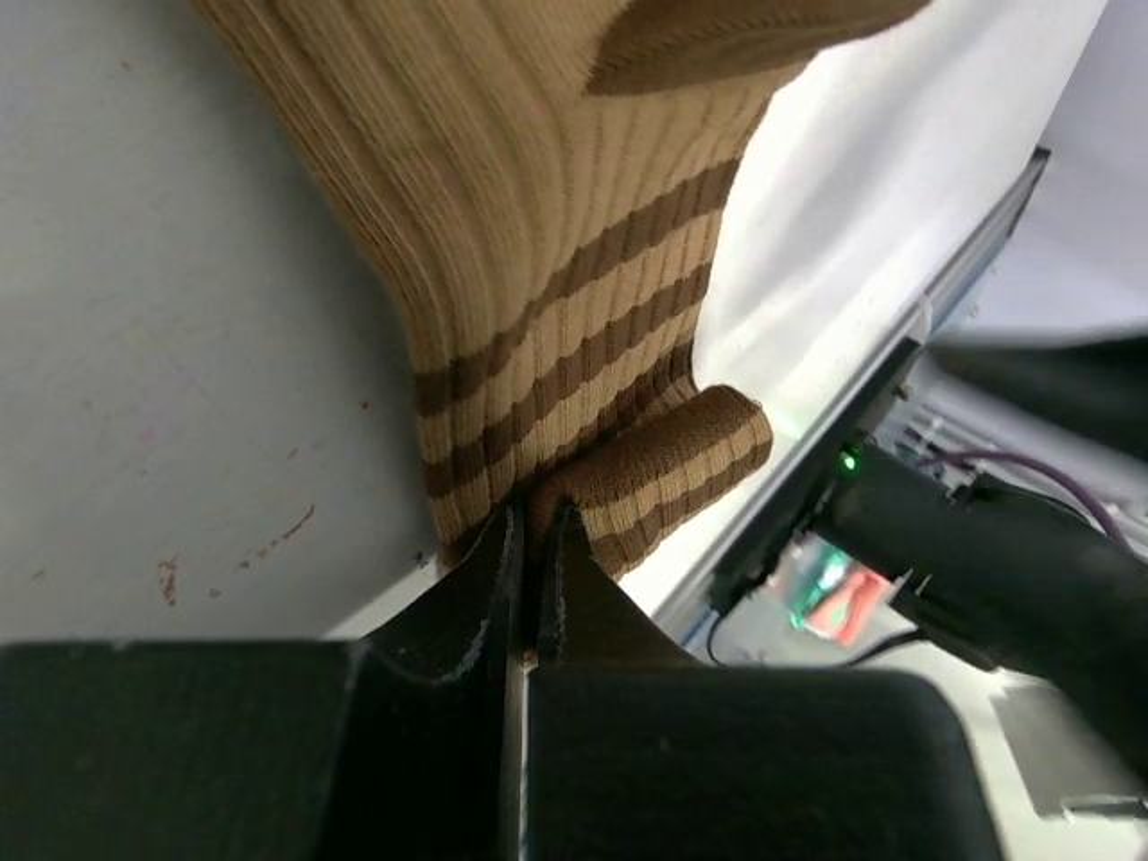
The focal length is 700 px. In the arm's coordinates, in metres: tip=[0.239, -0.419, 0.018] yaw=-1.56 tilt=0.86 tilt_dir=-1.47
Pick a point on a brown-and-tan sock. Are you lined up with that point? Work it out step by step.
Brown-and-tan sock: pixel (558, 269)
Where the gripper would land if it went straight down: (513, 496)
Offset right in the image: about 0.005 m
Offset up in the image: about 0.060 m
Image right, in the arm's axes = (cos(yaw), sin(yaw)) = (cos(-1.56), sin(-1.56)) = (0.011, -1.000)
Image up, in the arm's axes = (-sin(yaw), cos(yaw)) = (1.000, 0.011)
Move = offset right * image right + offset up * image up = 0.005 * (0.011, -1.000) + 0.060 * (1.000, 0.011) = (0.060, -0.004) m
Goal = tip + move = (0.239, -0.419) + (0.060, -0.004) = (0.299, -0.423) m
Length of the move = sqrt(0.060^2 + (-0.004)^2) = 0.060 m
Lined up (within 0.02 m)? 0.060 >= 0.02, so no
